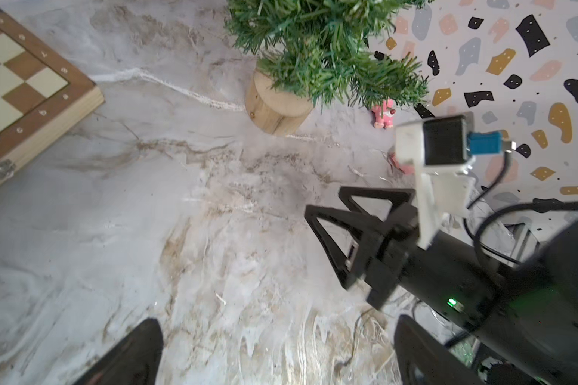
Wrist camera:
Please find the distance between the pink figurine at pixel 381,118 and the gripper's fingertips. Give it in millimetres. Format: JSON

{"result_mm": 428}

